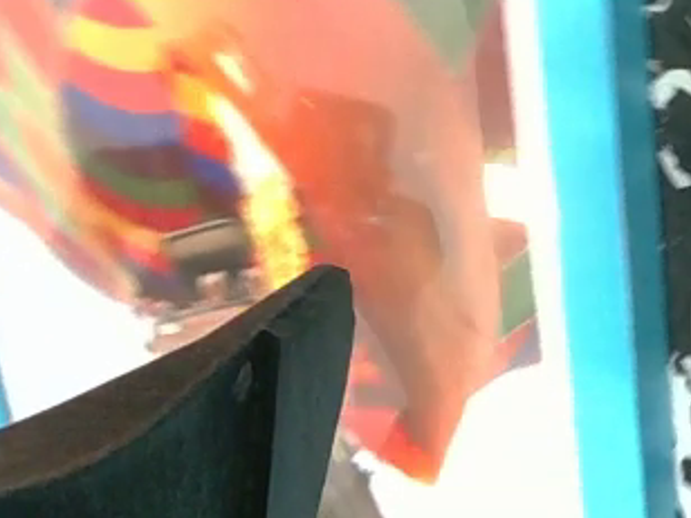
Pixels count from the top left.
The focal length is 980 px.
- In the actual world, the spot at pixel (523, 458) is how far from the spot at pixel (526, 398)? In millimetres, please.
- 20 mm
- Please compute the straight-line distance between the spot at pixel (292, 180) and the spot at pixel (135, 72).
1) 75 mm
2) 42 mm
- 1
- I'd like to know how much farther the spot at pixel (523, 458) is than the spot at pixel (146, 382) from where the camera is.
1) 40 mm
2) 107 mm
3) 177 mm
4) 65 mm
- 3
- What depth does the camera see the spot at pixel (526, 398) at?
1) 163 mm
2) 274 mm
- 2
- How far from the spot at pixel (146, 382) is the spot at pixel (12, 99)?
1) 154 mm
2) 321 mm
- 2
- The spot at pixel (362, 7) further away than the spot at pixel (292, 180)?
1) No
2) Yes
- 1
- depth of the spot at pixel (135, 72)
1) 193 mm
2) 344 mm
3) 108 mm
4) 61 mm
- 2
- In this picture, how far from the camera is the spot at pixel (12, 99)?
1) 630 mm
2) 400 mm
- 2
